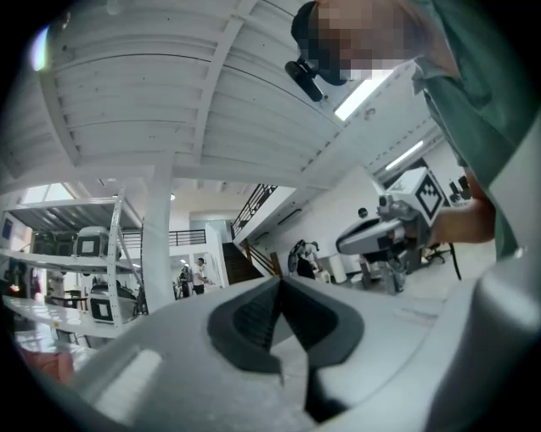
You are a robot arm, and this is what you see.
Give an estimate of the distance between the surface at (257, 217) and the surface at (261, 248).
a: 540cm b: 258cm c: 1130cm d: 2366cm
Answer: b: 258cm
Give me the range from the camera to the surface at (261, 248).
a: 639cm b: 1278cm
Answer: a: 639cm
what depth is the surface at (251, 168) at
a: 48cm b: 126cm c: 78cm d: 206cm
Answer: d: 206cm
